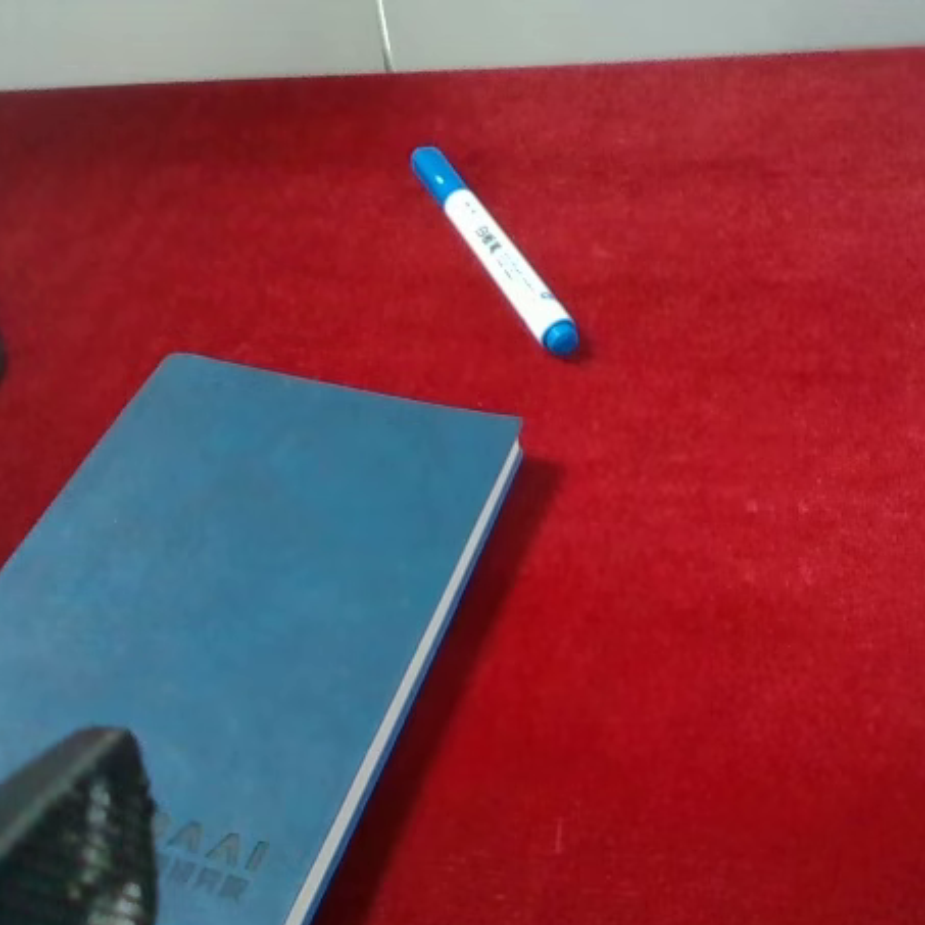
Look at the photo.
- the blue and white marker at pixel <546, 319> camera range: 0.504 meters.
